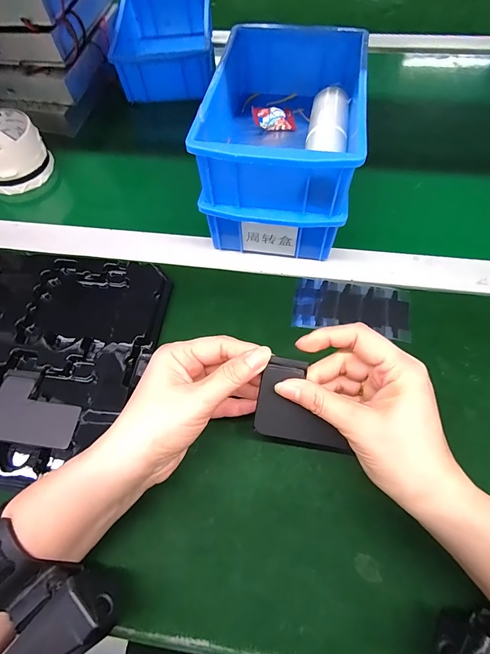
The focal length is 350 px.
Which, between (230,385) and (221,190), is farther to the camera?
(221,190)

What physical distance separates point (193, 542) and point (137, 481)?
7.8 centimetres

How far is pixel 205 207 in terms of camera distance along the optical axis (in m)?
0.324

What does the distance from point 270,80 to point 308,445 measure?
15.15 inches

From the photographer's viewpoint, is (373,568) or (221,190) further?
(221,190)

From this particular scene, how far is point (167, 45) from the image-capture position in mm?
608

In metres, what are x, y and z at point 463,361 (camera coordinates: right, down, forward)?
(0.193, 0.030, 0.311)

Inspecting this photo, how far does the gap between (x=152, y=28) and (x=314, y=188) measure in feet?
1.795

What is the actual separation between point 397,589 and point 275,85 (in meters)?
0.478

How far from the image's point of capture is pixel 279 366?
0.246 meters

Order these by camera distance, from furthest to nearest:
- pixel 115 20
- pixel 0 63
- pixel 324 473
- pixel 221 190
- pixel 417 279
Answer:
pixel 115 20, pixel 0 63, pixel 417 279, pixel 221 190, pixel 324 473

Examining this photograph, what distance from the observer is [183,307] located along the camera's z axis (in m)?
0.350

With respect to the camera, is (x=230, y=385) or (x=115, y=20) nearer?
(x=230, y=385)

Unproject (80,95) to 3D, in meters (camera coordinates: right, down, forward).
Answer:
(-0.223, -0.313, 0.478)

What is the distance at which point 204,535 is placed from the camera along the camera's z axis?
25.6cm

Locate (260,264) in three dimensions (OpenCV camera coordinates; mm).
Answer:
(16, -65, 369)

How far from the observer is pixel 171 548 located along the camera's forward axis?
10.02 inches

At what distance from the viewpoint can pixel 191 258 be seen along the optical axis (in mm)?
376

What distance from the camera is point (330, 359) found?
247mm

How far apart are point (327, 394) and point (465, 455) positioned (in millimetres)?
146

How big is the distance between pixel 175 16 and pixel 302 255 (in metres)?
0.521

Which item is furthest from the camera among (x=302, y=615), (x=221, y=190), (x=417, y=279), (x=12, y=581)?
(x=417, y=279)

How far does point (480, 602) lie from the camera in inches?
8.50
